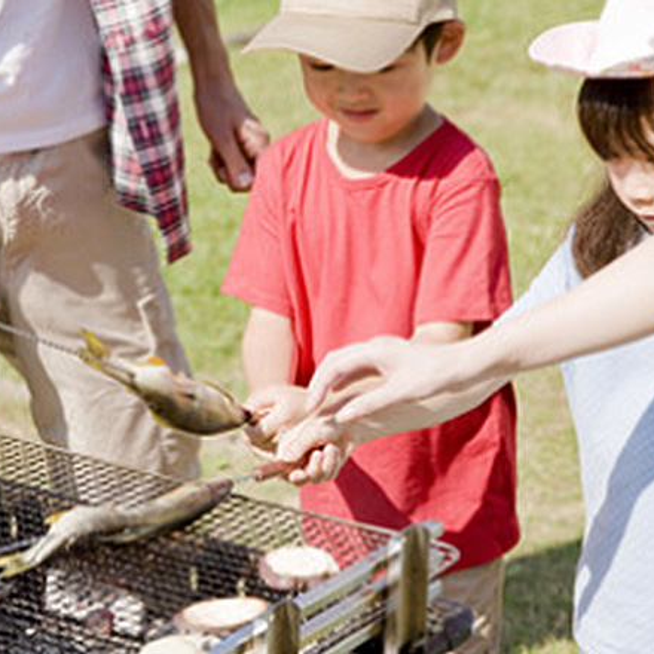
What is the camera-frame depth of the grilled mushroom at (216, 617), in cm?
301.8
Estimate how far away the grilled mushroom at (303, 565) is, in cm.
315.2
